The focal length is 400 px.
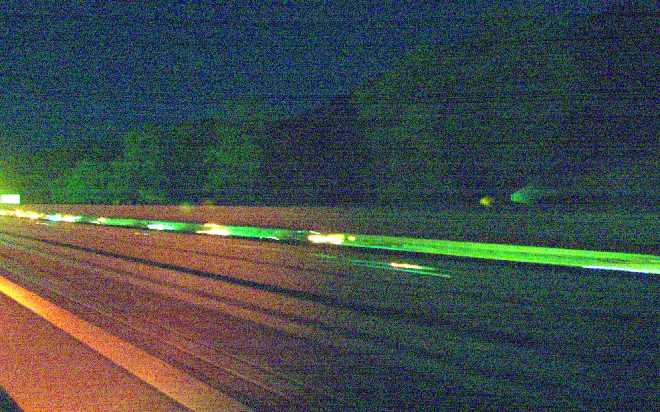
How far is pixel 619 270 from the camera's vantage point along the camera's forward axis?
6.37ft

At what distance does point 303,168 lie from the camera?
76.5 meters

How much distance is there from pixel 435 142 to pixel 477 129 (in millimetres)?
5846

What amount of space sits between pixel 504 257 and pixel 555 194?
132ft

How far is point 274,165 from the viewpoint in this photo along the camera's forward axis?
74466mm

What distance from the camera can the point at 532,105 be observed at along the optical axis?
31.4 m

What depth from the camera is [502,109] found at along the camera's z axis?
33.5 meters

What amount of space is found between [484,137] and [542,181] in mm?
7024

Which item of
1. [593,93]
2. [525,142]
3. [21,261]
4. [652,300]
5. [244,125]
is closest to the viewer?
[652,300]

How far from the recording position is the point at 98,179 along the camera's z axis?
76.8 meters

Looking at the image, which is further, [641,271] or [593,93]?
[593,93]

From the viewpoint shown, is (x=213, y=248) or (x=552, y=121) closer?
(x=213, y=248)

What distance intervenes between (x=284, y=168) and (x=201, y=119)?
17.8 m

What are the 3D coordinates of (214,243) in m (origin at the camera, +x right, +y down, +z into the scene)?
(-4.32, 1.34, 14.65)

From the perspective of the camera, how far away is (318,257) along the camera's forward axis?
759 inches

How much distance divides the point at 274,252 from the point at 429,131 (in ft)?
67.7

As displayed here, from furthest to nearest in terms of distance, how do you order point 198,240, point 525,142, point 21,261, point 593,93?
point 593,93 → point 525,142 → point 198,240 → point 21,261

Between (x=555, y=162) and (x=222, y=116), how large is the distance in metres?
41.8

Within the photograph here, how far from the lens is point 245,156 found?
1926 inches

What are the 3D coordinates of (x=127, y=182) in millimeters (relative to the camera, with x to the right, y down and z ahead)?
(-36996, -4064, 70586)

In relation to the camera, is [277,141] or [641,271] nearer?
[641,271]

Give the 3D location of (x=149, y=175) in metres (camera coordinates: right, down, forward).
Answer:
(-32.98, -5.42, 70.83)

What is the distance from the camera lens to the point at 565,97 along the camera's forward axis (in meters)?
34.9
